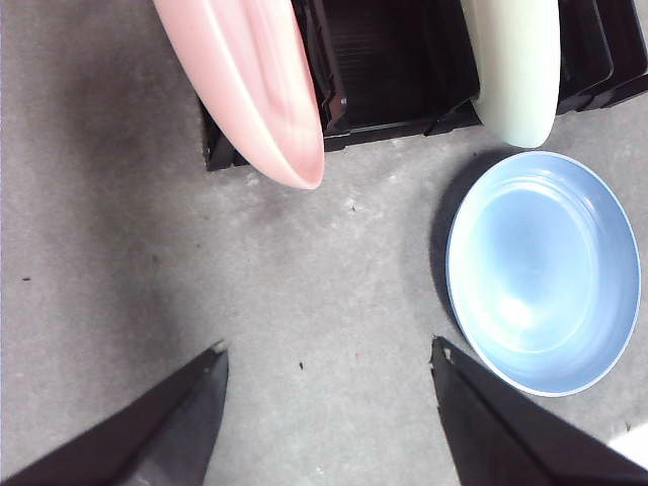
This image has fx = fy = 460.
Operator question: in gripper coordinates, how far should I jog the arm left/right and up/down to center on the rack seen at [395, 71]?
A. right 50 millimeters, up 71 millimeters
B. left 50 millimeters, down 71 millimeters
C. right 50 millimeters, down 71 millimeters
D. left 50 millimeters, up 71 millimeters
A
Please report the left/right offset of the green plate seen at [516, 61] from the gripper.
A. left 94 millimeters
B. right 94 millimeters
B
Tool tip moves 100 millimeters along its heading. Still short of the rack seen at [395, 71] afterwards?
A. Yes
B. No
A
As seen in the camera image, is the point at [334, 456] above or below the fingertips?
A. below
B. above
A
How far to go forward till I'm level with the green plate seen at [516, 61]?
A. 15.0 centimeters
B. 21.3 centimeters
A
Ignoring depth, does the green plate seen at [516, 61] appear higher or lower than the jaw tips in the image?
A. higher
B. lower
A
